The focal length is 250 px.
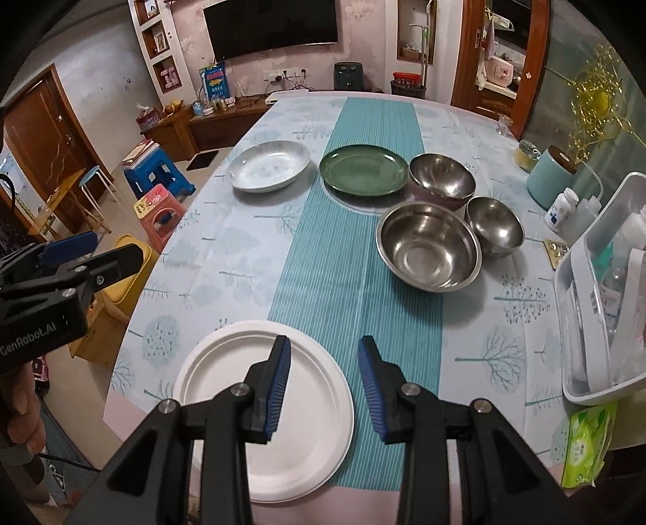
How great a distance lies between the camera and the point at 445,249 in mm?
341

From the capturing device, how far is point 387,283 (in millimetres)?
332

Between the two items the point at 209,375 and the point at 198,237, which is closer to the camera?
the point at 209,375

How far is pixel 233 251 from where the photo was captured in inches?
14.96

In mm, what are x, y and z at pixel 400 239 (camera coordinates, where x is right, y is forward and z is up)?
(112, 350, 57)

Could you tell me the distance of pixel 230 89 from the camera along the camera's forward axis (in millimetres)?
1722

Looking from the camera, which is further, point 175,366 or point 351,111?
point 351,111

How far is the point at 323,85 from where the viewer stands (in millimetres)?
1637

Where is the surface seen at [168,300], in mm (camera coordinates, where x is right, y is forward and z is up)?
(-253, 342, -36)

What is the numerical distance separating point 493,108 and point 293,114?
1.435 m

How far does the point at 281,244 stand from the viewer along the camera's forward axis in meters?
0.379

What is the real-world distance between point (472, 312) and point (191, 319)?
404 mm

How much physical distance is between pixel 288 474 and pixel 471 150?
76.0 cm

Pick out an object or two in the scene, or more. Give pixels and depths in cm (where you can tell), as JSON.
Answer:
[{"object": "white storage bin", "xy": [597, 283]}, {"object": "patterned white dish", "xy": [269, 164], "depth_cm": 49.2}, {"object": "green plate", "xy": [363, 170], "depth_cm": 45.0}, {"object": "pill bottle", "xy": [558, 210]}, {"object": "green tissue pack", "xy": [589, 448]}, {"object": "white plate", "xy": [308, 417], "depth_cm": 24.8}]

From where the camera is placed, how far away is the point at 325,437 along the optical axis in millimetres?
232

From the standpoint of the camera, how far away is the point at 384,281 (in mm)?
334

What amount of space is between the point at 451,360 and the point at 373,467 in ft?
0.533

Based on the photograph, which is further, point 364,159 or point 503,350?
point 364,159
